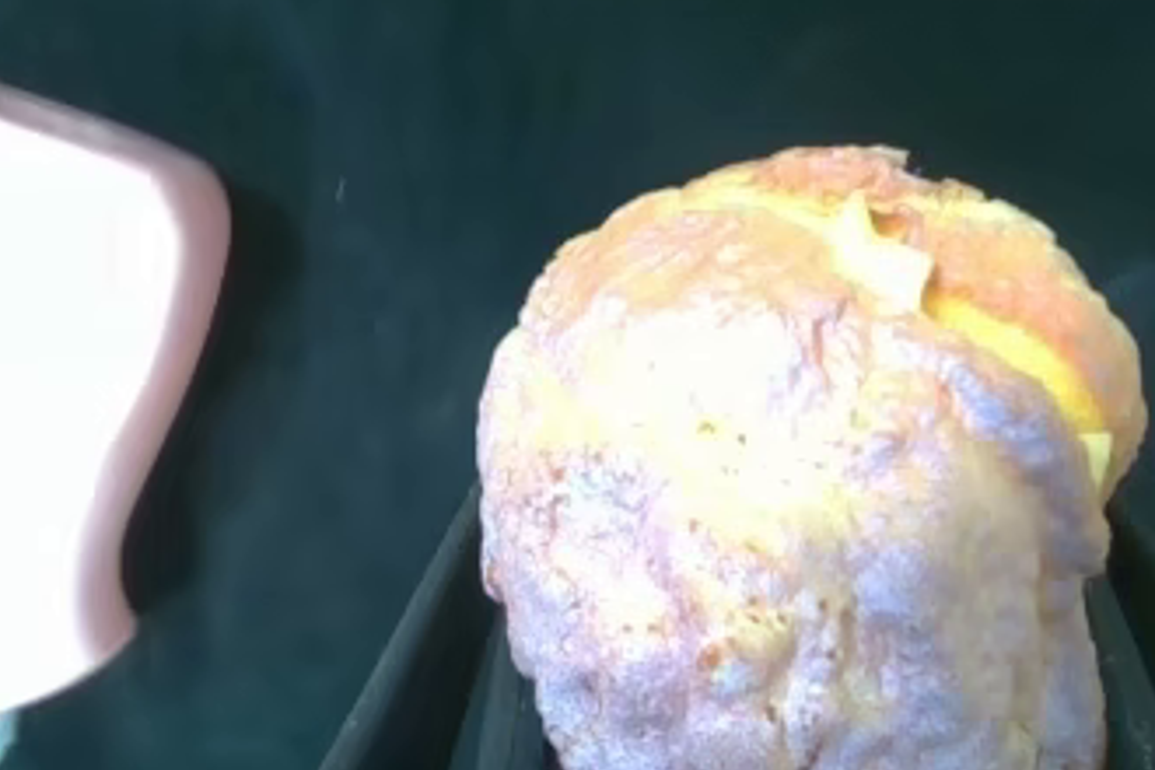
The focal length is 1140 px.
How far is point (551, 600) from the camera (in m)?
0.08
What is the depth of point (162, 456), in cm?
18.5
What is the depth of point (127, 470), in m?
0.17
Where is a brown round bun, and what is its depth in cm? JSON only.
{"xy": [817, 407], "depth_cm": 8.0}
